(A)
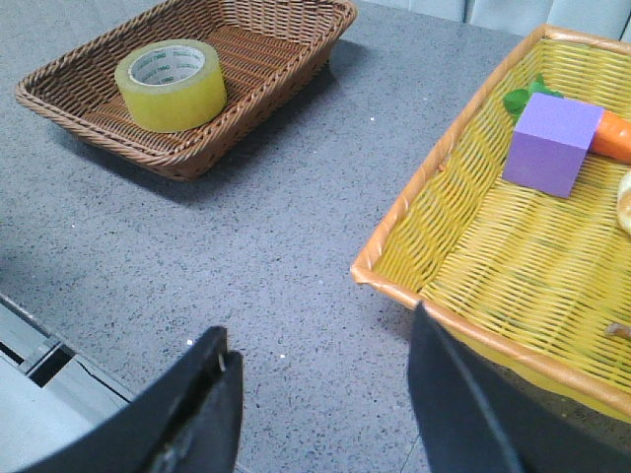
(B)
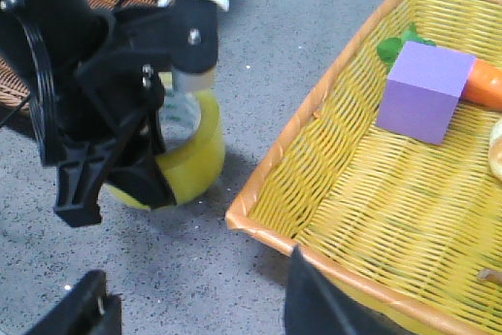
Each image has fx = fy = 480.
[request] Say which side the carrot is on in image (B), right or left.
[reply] Right
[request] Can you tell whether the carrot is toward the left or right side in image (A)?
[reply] Right
